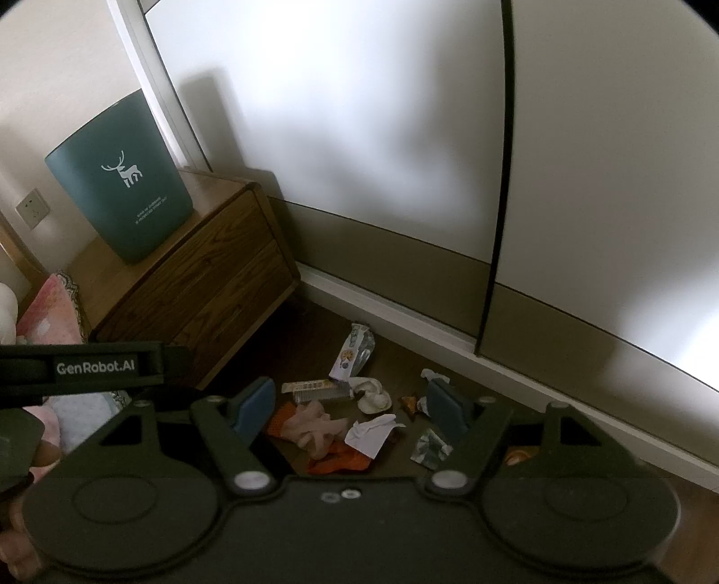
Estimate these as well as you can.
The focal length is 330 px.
The spot at (336, 159) vs the spot at (550, 124), which is nearer the lens?
spot at (550, 124)
Which one is more distant from the lens: the spot at (642, 235) or the spot at (191, 111)?
spot at (191, 111)
Work out how far the spot at (353, 277) is from the camera's viewpoint. Answer in mm. Leave out the unit.
911
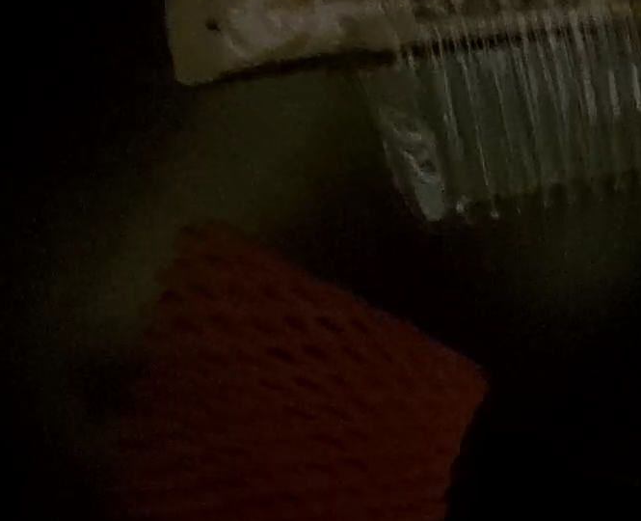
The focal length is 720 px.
Work out how far the spot at (339, 169) is from the camera's viewpoint. Answer in mm. Leave out the unit.
161
